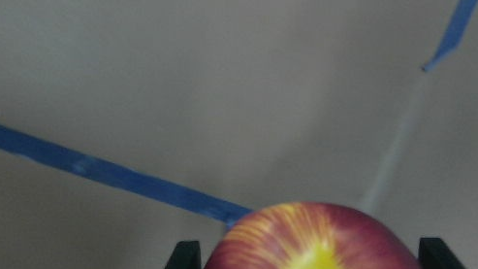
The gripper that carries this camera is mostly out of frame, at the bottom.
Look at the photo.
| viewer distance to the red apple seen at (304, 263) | 5 inches |
